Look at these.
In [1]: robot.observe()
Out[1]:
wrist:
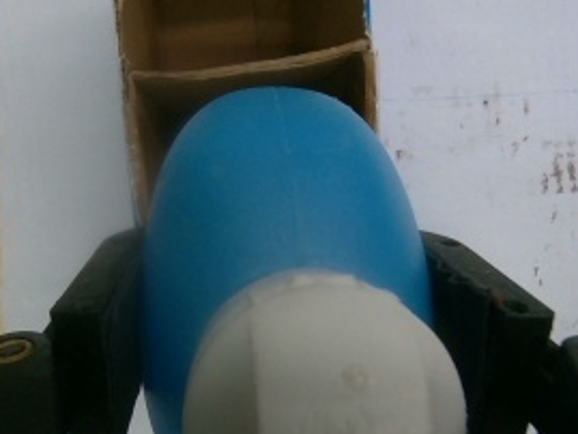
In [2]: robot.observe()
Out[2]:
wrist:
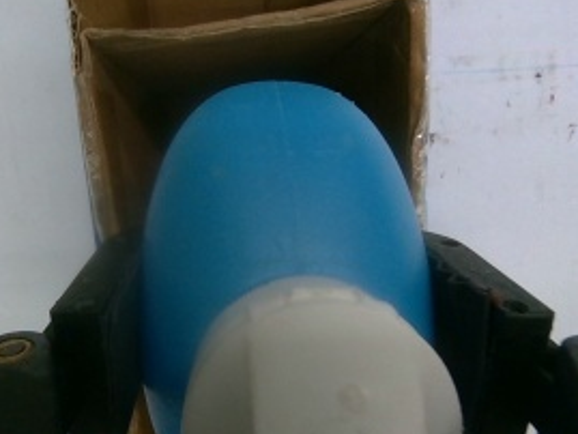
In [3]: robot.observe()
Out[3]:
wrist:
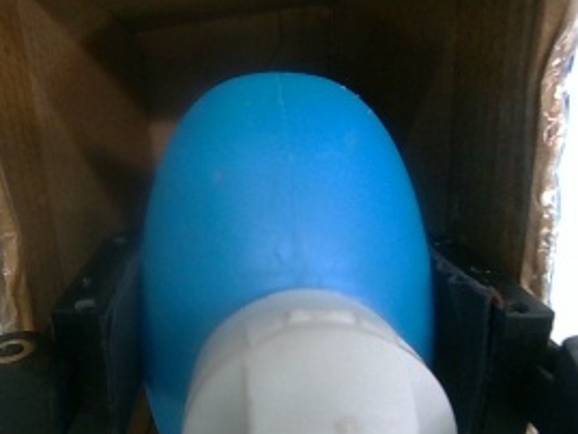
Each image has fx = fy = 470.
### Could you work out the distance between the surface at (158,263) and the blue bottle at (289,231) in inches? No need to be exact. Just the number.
1

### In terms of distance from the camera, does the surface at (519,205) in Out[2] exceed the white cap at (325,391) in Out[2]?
Yes.

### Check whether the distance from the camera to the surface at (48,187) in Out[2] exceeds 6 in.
Yes.

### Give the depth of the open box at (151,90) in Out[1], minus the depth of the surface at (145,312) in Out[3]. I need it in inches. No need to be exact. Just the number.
5

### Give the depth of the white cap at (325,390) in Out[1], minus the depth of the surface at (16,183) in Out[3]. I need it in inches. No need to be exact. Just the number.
-1

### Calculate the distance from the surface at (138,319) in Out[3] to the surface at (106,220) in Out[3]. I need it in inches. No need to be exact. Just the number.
2

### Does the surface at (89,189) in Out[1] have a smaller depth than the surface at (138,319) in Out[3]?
No.

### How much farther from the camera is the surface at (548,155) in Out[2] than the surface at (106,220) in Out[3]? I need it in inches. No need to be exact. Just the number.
8

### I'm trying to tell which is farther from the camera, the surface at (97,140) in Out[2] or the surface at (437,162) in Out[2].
surface at (437,162) in Out[2]

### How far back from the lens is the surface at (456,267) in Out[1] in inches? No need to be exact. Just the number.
3

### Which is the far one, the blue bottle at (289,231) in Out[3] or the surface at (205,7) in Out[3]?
surface at (205,7) in Out[3]

